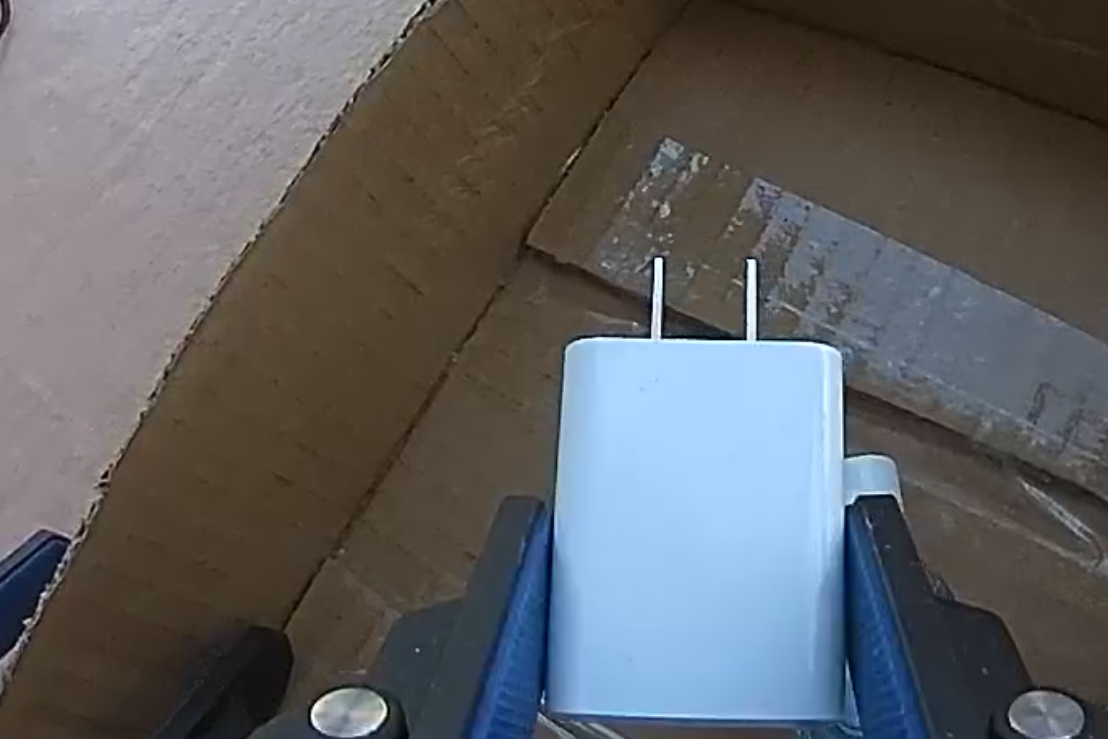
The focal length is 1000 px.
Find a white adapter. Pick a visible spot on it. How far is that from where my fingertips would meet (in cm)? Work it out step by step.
Where the fingertips would meet: at (704, 542), depth ~ 12.9 cm
White adapter: at (694, 577), depth ~ 10.9 cm
Forward = object depth - fingertip depth = 10.9 - 12.9 = -2.0 cm
Right of the fingertips ~ -0.1 cm
Down from the fingertips ~ -0.1 cm
Straight-line distance = sqrt(forward**2 + right**2 + down**2) = sqrt((-2.0)**2 + (-0.1)**2 + (-0.1)**2) = 2.0 cm
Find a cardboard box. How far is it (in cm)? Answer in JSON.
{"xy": [1027, 140], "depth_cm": 20.6}
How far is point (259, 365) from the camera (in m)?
0.172
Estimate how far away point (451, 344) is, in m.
0.213
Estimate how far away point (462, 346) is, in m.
0.215
